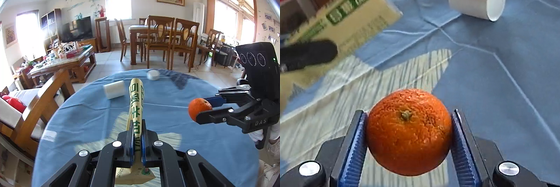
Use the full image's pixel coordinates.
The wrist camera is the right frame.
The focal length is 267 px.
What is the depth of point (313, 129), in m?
0.262
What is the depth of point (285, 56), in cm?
16.8
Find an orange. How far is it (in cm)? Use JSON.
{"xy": [409, 137], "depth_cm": 10.3}
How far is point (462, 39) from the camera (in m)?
0.286
